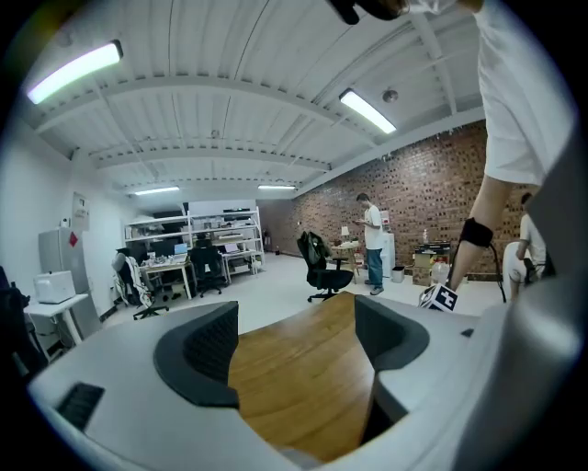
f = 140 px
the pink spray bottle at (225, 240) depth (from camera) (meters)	can't see any pink spray bottle
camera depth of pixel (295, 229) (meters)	5.48
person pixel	(372, 240)
